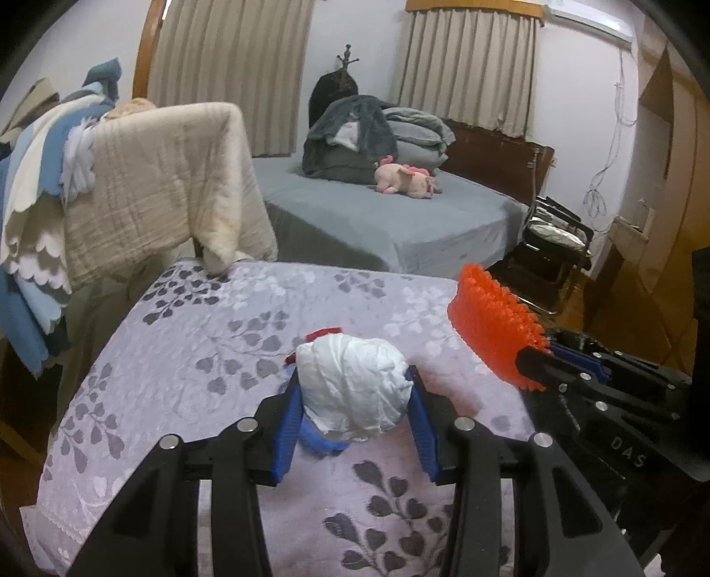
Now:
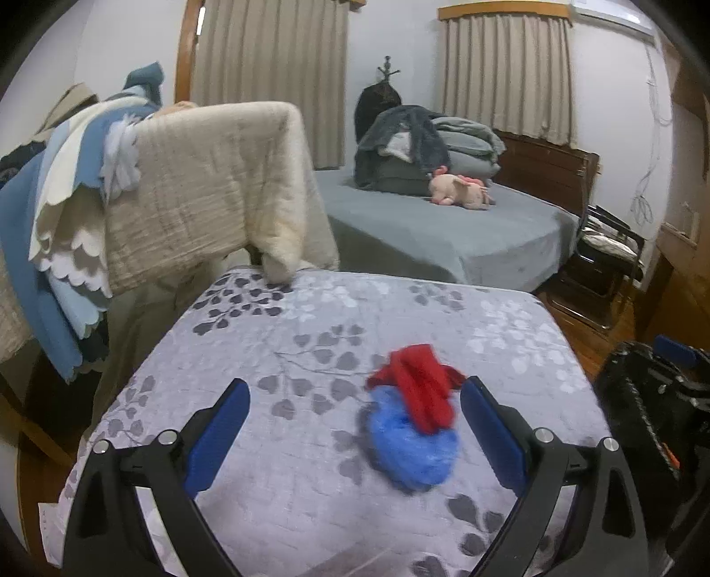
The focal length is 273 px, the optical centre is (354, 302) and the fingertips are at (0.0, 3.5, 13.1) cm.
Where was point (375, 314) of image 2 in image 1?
[300, 301]
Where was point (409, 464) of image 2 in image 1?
[319, 431]
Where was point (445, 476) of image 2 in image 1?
[352, 443]
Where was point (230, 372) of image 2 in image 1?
[174, 356]
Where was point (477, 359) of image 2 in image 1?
[392, 342]
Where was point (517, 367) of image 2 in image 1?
[431, 349]
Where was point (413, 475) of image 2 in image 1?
[322, 441]
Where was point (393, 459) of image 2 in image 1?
[305, 426]
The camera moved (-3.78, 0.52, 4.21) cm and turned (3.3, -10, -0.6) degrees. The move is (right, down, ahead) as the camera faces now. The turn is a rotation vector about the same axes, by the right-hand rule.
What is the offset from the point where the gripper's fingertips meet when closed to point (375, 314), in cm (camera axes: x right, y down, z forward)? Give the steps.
Same point in image 1: (300, 301)
Lens distortion: small
Corrected for the turn = (300, 301) rotated by (-3.3, 10, 0.6) degrees = (348, 316)
Disparity in x = 348 - 375 = -27 px
Pixels from centre = 348 - 354 = -6 px
Depth = (focal length · move right - pixels from centre · move ahead) / disparity = (273 · (-3.78) - (-6) · 4.21) / (-27) = (-1031.94 - (-25.26)) / (-27) = -1006.68 / (-27) = 37.3 cm
Right of the camera = (x - centre x) · depth / focal length = (375 - 354) · 37.3 / 273 = 2.9 cm
Down from the camera = (y - centre y) · depth / focal length = (314 - 302) · 37.3 / 273 = 1.6 cm
From the fingertips = (right, down, depth) - fingertips = (2.9, 1.6, 37.3) - (0.0, 3.5, 13.1) = (2.9, -1.9, 24.2) cm
Between the fingers? no
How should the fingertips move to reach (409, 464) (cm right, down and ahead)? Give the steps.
Same point in image 1: (319, 431)
Lens distortion: too large to triangulate
Depth by eye ≈ 16.6 cm
Right of the camera ≈ 3.9 cm
Down from the camera ≈ 11.6 cm
From the fingertips = (right, down, depth) - fingertips = (3.9, 11.6, 16.6) - (0.0, 3.5, 13.1) = (3.9, 8.1, 3.5) cm
Between the fingers? no
